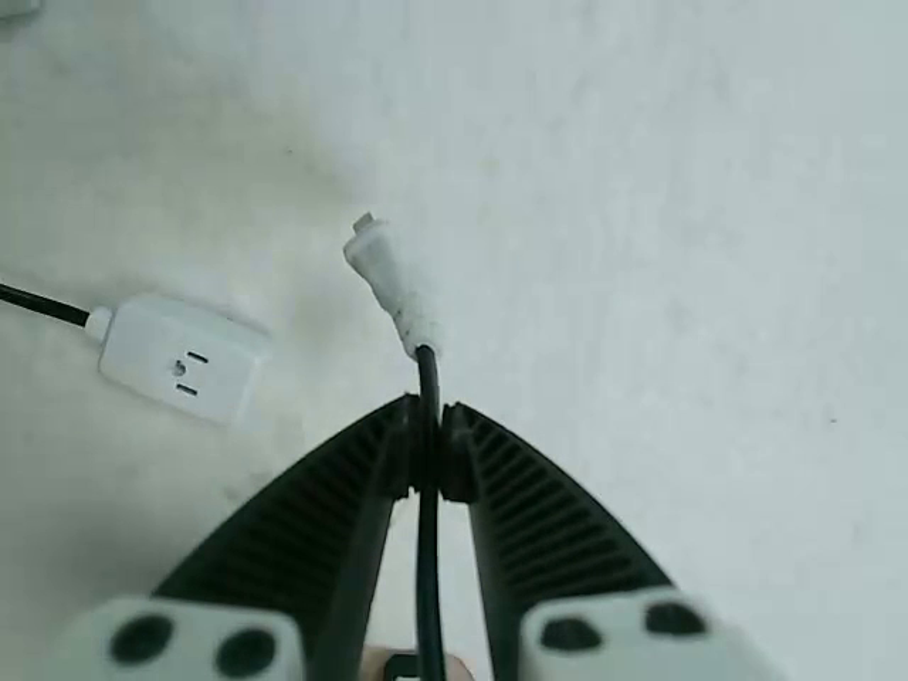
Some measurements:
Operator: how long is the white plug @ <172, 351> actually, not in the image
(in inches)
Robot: Approx. 2.3 inches
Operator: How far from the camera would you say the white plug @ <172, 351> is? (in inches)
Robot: Approx. 8.5 inches
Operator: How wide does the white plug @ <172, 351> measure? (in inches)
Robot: Approx. 1.3 inches
